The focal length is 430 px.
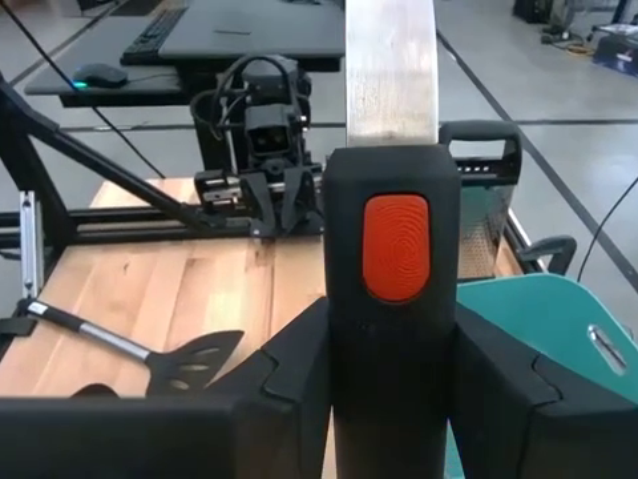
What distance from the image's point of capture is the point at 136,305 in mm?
627

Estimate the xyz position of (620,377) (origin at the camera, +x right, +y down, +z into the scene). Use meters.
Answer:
(0.306, 0.140, 0.411)

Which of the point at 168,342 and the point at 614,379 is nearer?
the point at 614,379

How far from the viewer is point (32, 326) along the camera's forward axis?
0.601 m

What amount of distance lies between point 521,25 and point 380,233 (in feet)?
18.274

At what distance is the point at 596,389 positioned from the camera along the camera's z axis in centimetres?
6.0

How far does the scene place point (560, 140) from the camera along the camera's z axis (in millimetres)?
2697

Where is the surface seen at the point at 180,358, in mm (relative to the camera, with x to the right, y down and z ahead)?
(-169, 146, 541)

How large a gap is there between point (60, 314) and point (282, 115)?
0.404m

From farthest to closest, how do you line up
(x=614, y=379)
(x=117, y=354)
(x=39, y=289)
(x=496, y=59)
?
(x=496, y=59)
(x=39, y=289)
(x=117, y=354)
(x=614, y=379)

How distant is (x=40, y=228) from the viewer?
2.192 ft

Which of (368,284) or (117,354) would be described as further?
(117,354)

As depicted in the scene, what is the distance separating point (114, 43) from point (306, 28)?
542mm

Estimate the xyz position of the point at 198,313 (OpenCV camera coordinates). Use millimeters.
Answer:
(-166, 103, 613)

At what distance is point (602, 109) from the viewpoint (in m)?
3.026

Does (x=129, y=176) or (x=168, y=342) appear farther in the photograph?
(x=129, y=176)

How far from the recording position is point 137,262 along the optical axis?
0.693m

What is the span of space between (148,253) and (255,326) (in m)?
0.239

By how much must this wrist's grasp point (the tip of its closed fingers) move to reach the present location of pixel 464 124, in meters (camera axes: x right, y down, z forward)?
(0.157, -0.158, 0.400)

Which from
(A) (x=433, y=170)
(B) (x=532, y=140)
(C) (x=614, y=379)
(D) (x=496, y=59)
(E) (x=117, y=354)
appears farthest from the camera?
(D) (x=496, y=59)

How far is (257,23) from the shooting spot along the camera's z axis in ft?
3.860

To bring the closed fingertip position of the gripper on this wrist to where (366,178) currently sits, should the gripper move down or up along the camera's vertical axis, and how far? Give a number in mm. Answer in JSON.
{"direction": "up", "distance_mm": 30}

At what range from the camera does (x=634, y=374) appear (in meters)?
0.395

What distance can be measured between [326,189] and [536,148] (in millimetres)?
2949

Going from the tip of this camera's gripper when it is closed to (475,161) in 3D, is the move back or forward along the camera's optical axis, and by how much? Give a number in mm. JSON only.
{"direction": "forward", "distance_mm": 424}

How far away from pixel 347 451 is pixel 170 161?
265.6cm

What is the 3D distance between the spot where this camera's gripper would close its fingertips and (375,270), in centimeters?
3.1
